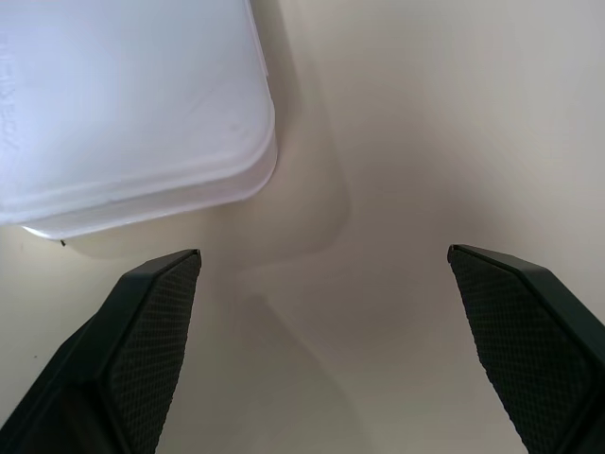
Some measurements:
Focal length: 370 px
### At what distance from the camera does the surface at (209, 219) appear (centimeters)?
11.5 centimeters

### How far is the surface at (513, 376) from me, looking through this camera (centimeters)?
7.3 centimeters

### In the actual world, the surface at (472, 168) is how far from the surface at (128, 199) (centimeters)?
10.6 centimeters

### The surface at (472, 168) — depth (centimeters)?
12.4 centimeters

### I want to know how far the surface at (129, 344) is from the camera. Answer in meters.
0.061 meters

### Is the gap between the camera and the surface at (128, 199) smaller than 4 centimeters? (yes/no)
No

